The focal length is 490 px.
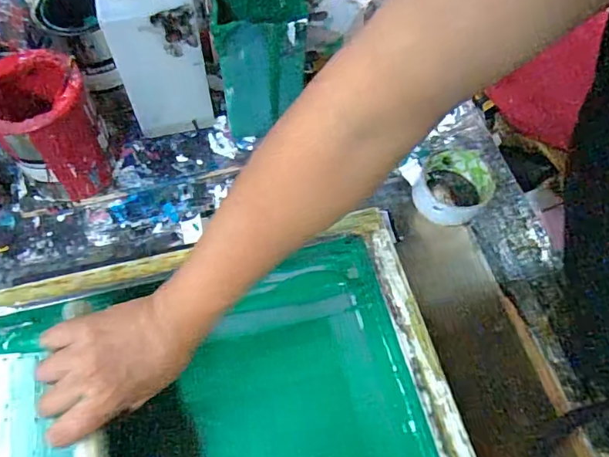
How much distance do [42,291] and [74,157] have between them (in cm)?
14.7

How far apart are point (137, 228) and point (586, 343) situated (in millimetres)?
509

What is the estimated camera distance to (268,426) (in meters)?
0.51

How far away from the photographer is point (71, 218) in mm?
581

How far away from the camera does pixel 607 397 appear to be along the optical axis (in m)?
0.52

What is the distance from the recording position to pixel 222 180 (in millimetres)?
614

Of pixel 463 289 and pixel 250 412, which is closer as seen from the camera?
pixel 250 412

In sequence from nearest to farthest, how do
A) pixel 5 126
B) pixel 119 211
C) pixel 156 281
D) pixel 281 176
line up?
pixel 281 176 → pixel 5 126 → pixel 156 281 → pixel 119 211

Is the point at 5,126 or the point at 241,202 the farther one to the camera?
the point at 5,126

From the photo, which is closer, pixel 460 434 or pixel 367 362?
pixel 460 434

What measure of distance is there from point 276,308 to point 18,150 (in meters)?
0.32

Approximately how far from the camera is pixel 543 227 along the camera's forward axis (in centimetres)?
58.7

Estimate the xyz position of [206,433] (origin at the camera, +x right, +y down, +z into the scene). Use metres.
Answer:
(-0.100, 0.202, 0.493)

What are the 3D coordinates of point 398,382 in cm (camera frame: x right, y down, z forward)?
(9.3, 15.5, 52.3)

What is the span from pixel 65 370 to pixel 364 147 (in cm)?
29.2

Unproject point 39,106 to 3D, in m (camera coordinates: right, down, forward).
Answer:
(-0.278, -0.127, 0.481)

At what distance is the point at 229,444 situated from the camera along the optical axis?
49.4cm

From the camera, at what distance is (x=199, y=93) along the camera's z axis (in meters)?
0.57

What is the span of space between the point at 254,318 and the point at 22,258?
0.939ft

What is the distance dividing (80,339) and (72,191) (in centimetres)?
23.0

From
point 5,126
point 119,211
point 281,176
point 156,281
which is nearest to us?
point 281,176

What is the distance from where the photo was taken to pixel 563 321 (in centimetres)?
56.0

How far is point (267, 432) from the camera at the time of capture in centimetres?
50.4
